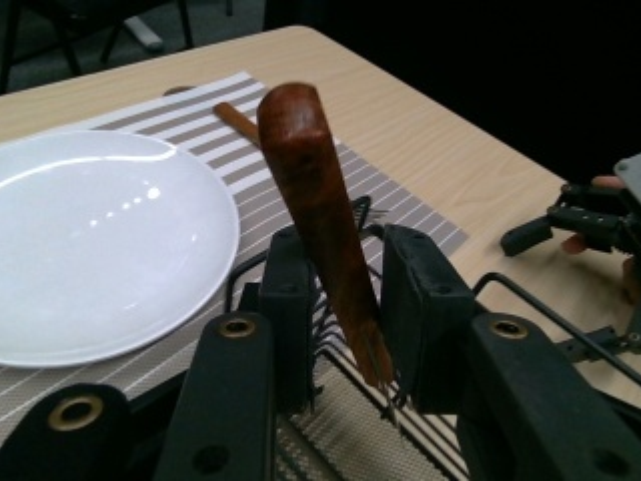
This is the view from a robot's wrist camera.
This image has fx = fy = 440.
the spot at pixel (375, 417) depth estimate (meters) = 0.25
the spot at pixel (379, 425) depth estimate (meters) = 0.25
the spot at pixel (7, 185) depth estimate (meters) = 0.30
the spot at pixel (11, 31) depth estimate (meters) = 1.06
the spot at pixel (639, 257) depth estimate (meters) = 0.29
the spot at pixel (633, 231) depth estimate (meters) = 0.30
